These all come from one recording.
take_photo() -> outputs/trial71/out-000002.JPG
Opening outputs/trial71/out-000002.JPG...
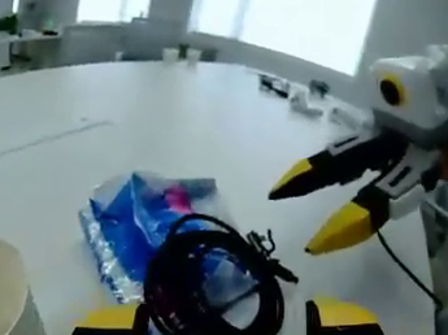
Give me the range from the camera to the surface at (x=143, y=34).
221.7 cm

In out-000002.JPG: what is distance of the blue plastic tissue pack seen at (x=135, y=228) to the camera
21.4 cm

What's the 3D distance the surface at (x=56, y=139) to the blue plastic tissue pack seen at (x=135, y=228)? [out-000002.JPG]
26.2 cm

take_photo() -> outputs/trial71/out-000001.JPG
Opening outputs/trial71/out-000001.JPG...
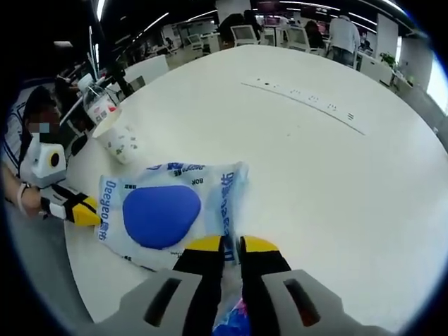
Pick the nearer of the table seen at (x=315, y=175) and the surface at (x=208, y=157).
the table seen at (x=315, y=175)

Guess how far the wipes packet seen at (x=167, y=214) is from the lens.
14.6 cm

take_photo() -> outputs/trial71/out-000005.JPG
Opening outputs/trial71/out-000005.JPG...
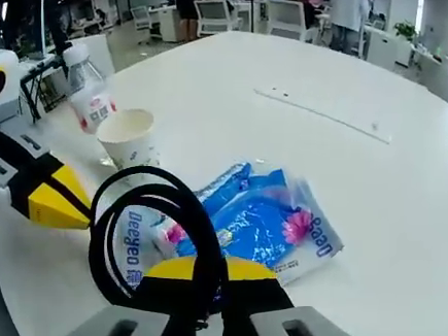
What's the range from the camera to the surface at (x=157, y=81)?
50.2 cm

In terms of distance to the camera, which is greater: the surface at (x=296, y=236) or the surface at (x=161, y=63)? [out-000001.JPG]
the surface at (x=161, y=63)

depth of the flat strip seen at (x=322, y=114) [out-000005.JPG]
37.8 cm

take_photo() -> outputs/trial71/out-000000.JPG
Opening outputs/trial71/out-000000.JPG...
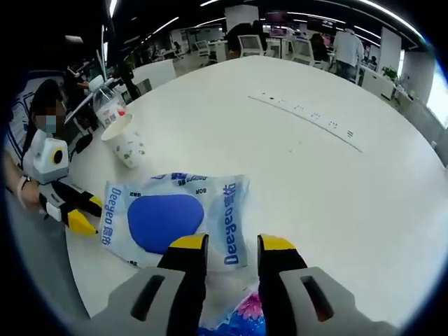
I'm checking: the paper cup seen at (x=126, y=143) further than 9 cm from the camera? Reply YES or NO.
YES

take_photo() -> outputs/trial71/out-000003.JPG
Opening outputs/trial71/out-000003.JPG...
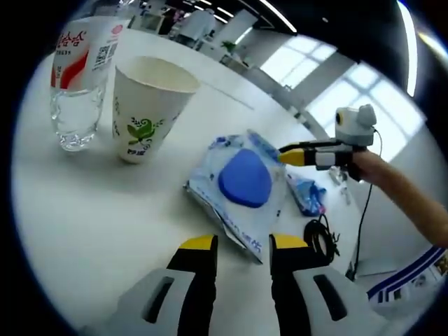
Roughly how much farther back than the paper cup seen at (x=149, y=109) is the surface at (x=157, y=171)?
5.3 cm

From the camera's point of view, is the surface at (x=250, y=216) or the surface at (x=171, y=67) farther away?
the surface at (x=250, y=216)

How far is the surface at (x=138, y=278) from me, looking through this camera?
6.4 cm

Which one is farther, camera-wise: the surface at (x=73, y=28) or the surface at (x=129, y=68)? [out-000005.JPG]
the surface at (x=73, y=28)

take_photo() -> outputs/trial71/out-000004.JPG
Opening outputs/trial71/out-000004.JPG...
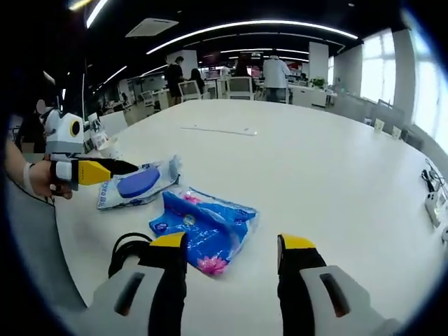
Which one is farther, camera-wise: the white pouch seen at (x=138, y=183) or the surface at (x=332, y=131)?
the surface at (x=332, y=131)

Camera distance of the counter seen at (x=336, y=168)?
28.8 cm

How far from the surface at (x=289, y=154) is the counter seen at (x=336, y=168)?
12.6 cm

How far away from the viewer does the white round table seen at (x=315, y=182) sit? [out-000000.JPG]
17.4 cm

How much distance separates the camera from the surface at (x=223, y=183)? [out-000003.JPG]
16.1 cm

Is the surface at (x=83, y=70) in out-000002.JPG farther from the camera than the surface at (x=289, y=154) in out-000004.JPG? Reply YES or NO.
YES

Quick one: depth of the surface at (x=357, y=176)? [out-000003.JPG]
21.5 cm

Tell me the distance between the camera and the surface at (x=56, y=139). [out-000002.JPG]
37.1 cm

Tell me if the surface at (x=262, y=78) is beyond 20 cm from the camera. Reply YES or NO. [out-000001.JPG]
YES

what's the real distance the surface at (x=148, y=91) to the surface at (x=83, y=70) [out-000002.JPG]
33.4 cm

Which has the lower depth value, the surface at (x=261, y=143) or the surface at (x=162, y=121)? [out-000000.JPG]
the surface at (x=261, y=143)

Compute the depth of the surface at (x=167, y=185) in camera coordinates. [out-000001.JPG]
17.2 cm

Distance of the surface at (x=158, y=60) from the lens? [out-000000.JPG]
363.6 cm

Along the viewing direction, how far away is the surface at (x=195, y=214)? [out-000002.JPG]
20.0 cm

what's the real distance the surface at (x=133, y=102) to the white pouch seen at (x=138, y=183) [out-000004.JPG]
592.5 cm

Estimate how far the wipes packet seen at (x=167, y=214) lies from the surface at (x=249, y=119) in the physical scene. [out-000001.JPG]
18.2 cm

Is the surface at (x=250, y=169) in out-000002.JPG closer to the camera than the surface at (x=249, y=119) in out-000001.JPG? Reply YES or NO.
NO

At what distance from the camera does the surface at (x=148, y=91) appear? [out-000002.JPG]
70.9 cm

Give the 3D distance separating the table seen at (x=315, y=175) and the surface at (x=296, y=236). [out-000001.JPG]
7.6 cm

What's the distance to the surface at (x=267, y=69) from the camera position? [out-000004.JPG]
211.3 cm

